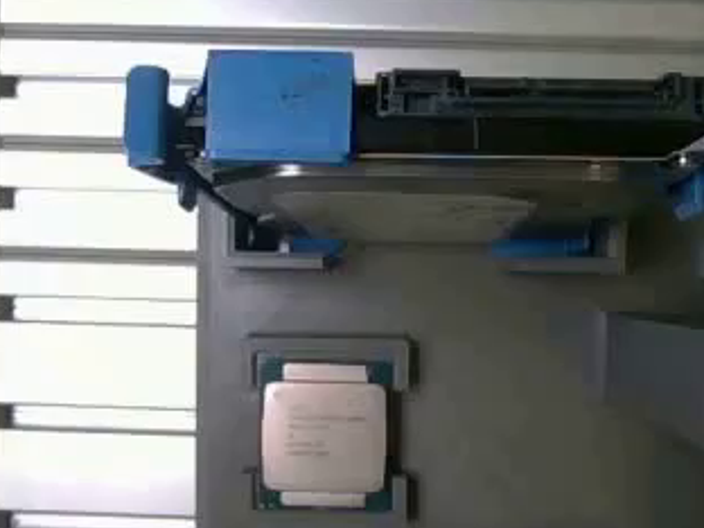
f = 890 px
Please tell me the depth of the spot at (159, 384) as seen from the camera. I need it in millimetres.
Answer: 322
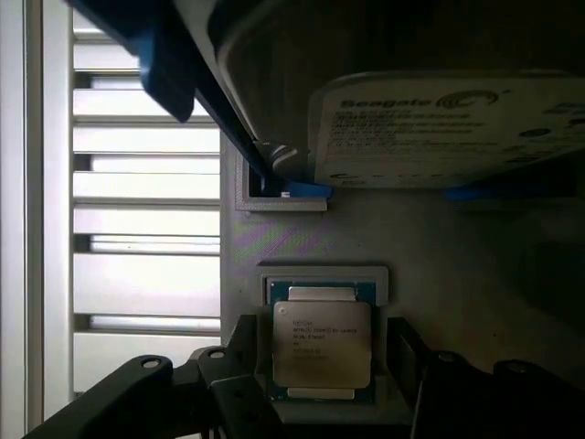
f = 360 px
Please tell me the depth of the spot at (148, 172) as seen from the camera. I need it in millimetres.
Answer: 176
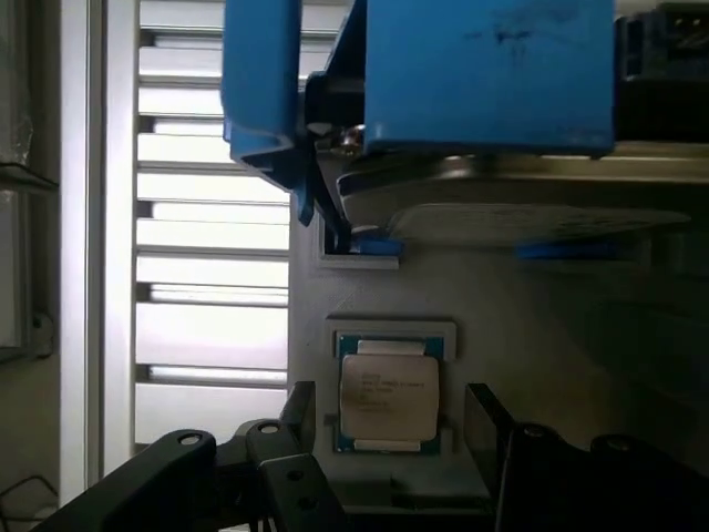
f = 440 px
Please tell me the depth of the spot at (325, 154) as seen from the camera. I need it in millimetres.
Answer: 59
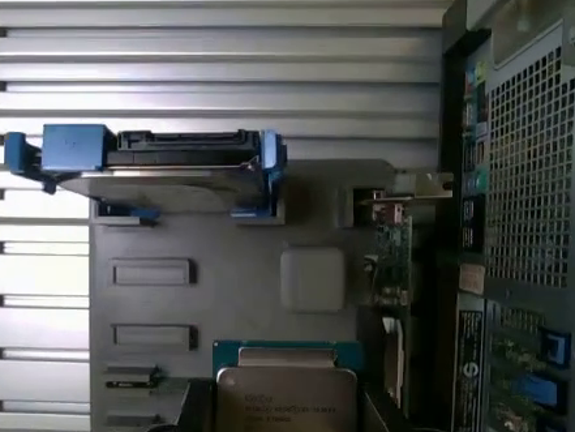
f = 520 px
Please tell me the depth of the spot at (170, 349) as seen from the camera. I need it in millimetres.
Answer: 353
